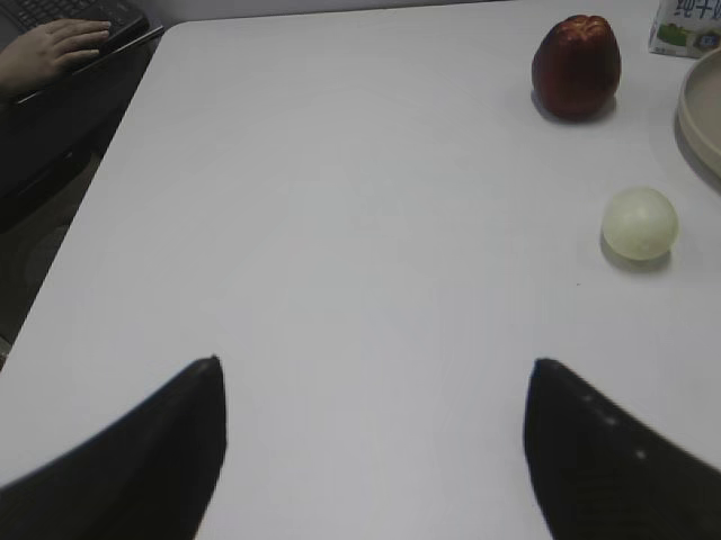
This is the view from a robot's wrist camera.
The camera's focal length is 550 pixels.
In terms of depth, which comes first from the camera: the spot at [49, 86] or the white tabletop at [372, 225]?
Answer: the white tabletop at [372, 225]
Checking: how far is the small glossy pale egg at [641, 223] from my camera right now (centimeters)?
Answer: 39.0 cm
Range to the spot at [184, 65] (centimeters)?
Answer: 64.3 cm
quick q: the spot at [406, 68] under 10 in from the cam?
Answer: no
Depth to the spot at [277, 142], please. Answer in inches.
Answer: 21.1 in
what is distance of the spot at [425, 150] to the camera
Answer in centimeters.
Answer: 51.0 cm
